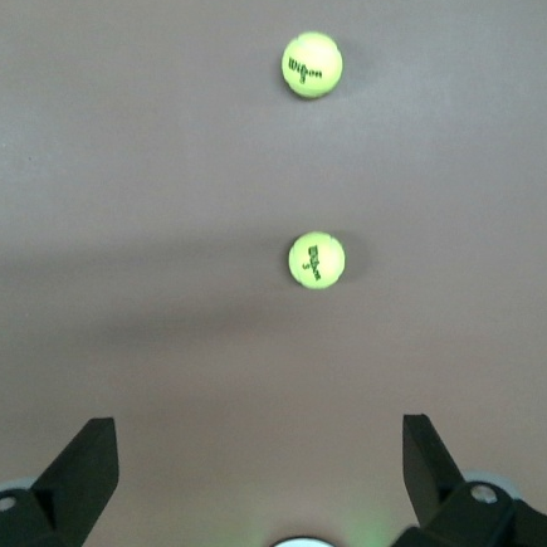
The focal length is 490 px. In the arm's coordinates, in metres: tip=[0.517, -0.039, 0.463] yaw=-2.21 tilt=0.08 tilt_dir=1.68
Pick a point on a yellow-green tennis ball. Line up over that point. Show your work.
Yellow-green tennis ball: at (316, 254)
Going straight down, the gripper lands at: (302, 230)
Gap right in the image ~ 0.018 m
Gap up in the image ~ -0.022 m
Image right, in the arm's axes = (cos(yaw), sin(yaw)) = (cos(-2.21), sin(-2.21)) = (-0.597, -0.803)
Image up, in the arm's axes = (-sin(yaw), cos(yaw)) = (0.803, -0.597)
Move = gap right * image right + gap up * image up = 0.018 * (-0.597, -0.803) + (-0.022) * (0.803, -0.597) = (-0.028, -0.001) m
New position = tip + move = (0.517, -0.039) + (-0.028, -0.001) = (0.489, -0.040) m
Length of the move = sqrt((-0.028)**2 + (-0.001)**2) = 0.028 m
Lined up already (within 0.02 m)? 0.028 >= 0.02, so no
